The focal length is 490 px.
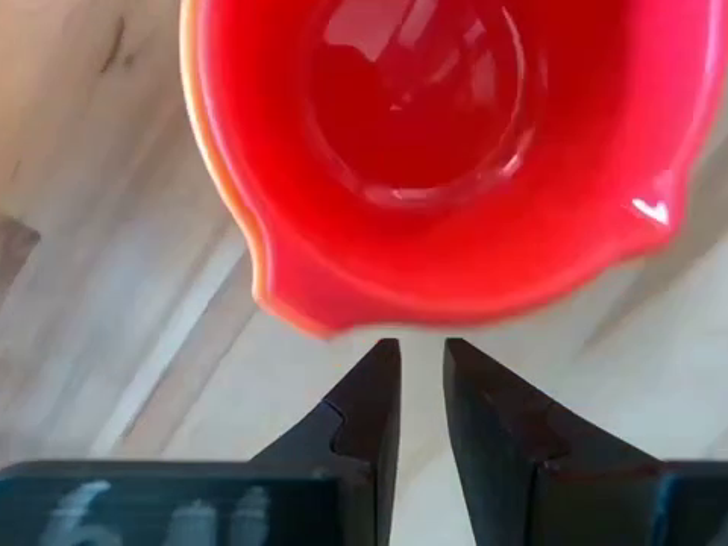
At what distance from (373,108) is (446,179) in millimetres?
26

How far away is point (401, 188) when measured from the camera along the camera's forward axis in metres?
0.128

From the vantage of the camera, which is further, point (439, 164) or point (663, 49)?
point (439, 164)

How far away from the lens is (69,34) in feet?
0.379

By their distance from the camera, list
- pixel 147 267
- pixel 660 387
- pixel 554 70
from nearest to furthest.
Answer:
1. pixel 554 70
2. pixel 147 267
3. pixel 660 387

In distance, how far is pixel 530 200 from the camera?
0.105m

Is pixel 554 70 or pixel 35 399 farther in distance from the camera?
pixel 35 399

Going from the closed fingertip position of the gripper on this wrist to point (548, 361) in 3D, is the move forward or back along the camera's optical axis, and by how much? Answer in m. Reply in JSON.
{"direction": "forward", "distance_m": 0.049}

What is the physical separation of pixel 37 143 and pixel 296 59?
67 millimetres

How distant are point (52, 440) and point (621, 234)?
0.162m

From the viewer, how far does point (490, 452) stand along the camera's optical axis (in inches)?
2.92

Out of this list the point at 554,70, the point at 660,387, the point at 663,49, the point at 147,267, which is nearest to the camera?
the point at 663,49

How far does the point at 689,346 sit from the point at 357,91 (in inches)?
5.44

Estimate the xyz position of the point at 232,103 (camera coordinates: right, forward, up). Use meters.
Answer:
(-0.020, 0.074, 0.025)

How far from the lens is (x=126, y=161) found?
0.125m

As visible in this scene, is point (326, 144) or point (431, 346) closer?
point (326, 144)

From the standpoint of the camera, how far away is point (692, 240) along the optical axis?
0.489 ft

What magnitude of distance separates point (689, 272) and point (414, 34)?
0.373 ft

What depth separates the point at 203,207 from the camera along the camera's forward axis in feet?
0.429

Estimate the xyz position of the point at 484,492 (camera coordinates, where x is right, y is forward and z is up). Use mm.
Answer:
(19, 78, -35)

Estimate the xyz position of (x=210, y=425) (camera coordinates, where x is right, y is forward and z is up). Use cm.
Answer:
(-4.7, 15.2, -4.7)

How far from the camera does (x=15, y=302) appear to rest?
0.439 ft

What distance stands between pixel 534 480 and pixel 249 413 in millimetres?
109

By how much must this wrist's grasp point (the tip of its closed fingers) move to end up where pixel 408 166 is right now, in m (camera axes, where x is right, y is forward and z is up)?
(-0.002, 0.018, 0.048)

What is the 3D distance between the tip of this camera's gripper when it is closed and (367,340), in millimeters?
41

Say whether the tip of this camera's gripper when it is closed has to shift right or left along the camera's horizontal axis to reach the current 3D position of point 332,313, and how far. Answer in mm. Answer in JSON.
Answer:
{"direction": "left", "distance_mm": 19}

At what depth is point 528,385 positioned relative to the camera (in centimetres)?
8.0
